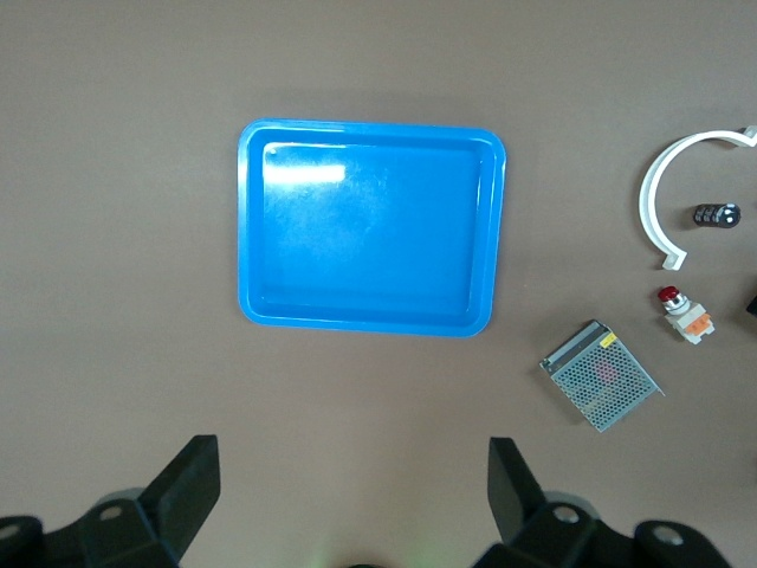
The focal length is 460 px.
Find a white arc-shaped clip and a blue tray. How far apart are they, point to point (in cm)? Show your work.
White arc-shaped clip: pixel (677, 255), depth ≈ 58.3 cm
Blue tray: pixel (369, 221), depth ≈ 60.8 cm
Gap across the image ≈ 39.7 cm
Depth gap = 60.8 − 58.3 = 2.5 cm
Straight-line distance = √(gap across the image² + depth gap²) = √(39.7² + 2.5²) = 39.8 cm
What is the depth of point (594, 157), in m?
0.589
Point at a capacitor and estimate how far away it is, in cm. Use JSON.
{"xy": [724, 215], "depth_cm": 54.9}
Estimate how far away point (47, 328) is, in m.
0.646
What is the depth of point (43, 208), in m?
0.616
